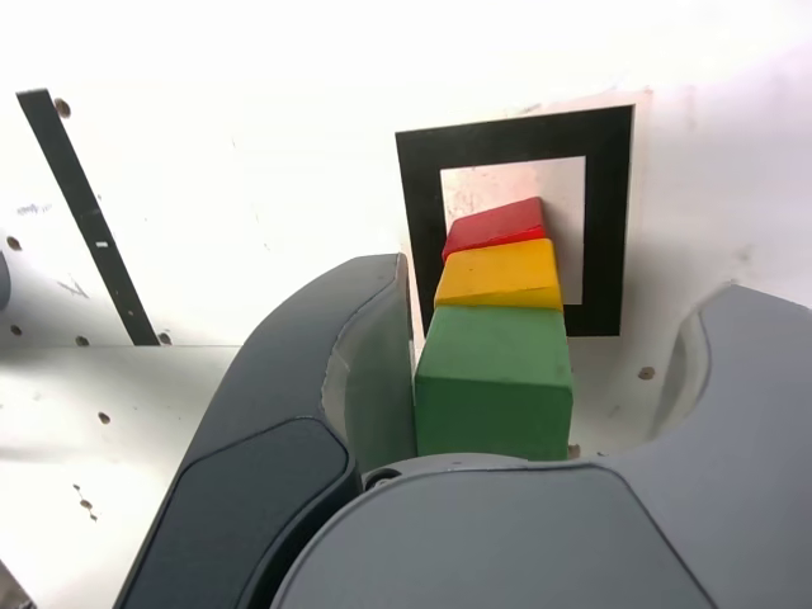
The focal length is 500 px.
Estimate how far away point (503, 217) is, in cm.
21.0
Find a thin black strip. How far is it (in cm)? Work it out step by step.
Location: (88, 216)
Edge pixels: (31, 91), (151, 345)
Span in the image = sqrt((151 - 31)^2 + (345 - 91)^2) = 281 px
Actual span: about 15.0 cm
Distance from the camera = focal length * actual span / span in the image = 500 * 15.0 / 281 = 26.7 cm
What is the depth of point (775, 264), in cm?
21.1
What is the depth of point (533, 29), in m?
0.189
